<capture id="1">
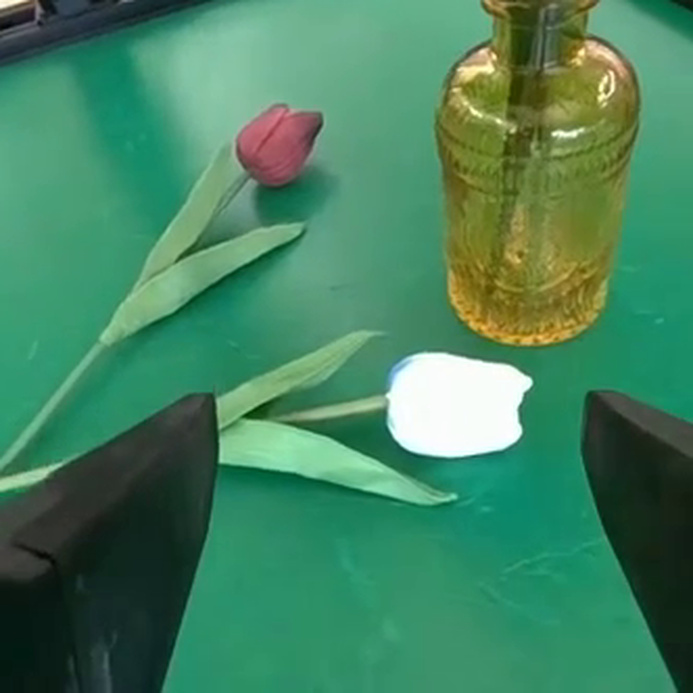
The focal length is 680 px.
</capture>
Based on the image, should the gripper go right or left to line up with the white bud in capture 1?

right

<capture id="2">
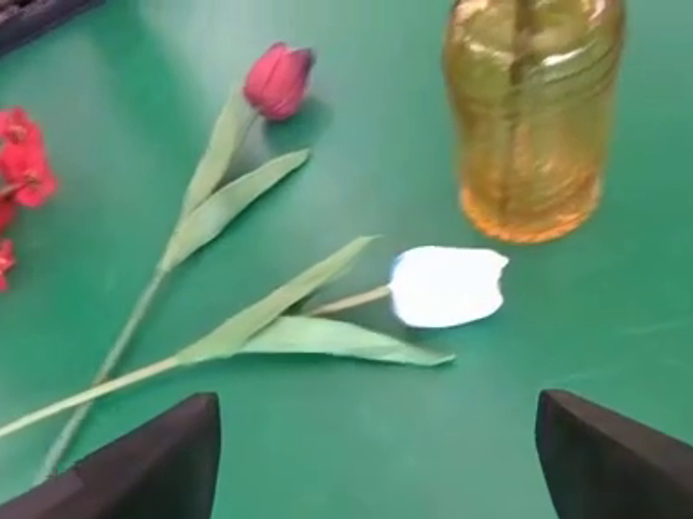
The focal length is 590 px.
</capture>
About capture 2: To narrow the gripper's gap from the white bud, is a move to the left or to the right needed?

right

